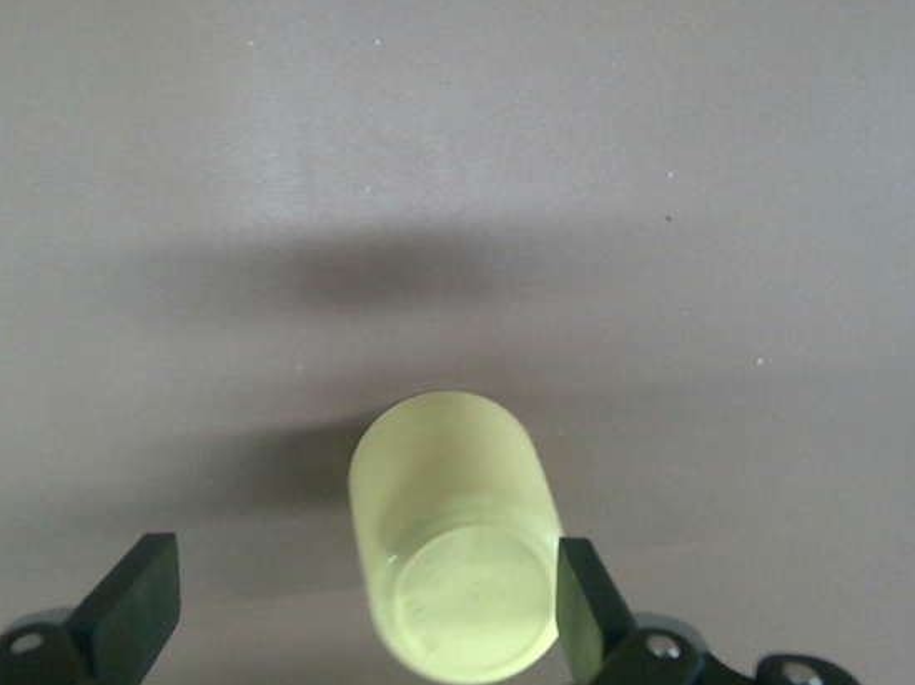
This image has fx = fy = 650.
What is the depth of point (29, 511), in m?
0.249
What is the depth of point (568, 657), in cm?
13.6
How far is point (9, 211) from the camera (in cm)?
23.5
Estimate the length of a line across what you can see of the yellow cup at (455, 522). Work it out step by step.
Actual size ≈ 10.1 cm
Edge pixels: (430, 393), (487, 681)
Apparent size = √((487 − 430)² + (681 − 393)²) = 294 px
